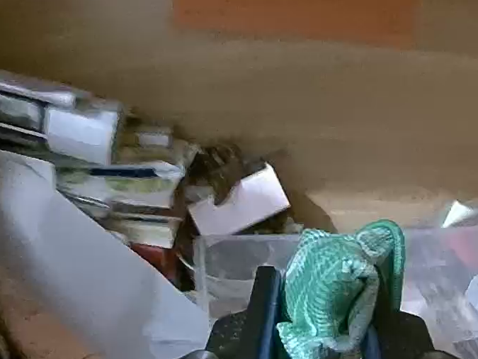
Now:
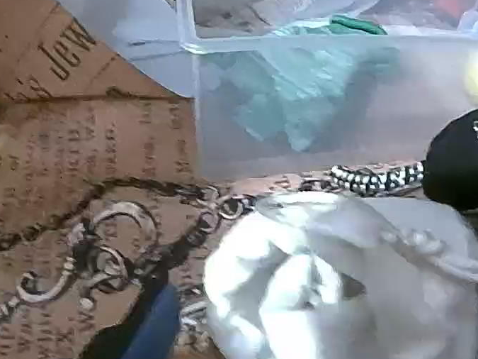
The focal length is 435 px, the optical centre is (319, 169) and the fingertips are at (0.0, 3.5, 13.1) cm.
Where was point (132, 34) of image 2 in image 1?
[159, 332]
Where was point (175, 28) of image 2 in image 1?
[198, 326]
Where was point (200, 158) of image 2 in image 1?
out of view
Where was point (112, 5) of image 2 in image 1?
[140, 311]
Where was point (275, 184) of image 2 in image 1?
out of view
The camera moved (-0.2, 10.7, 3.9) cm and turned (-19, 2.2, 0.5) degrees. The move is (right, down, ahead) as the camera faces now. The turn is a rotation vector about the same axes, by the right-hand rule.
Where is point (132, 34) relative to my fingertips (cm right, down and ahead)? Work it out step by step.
Same point in image 1: (159, 332)
Lens distortion: too large to triangulate
Depth ~ 25.1 cm
Right of the camera ~ -12.0 cm
Down from the camera ~ -8.6 cm
Offset = (right, down, depth) - fingertips = (-12.0, -8.6, 25.1) - (0.0, 3.5, 13.1) = (-12.0, -12.1, 12.0) cm
Would closing now pinch that exact spot? no
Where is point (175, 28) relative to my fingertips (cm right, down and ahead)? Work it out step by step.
Same point in image 1: (198, 326)
Lens distortion: too large to triangulate
Depth ~ 26.7 cm
Right of the camera ~ -9.6 cm
Down from the camera ~ -9.3 cm
Offset = (right, down, depth) - fingertips = (-9.6, -9.3, 26.7) - (0.0, 3.5, 13.1) = (-9.6, -12.8, 13.6) cm
Would closing now pinch that exact spot? no
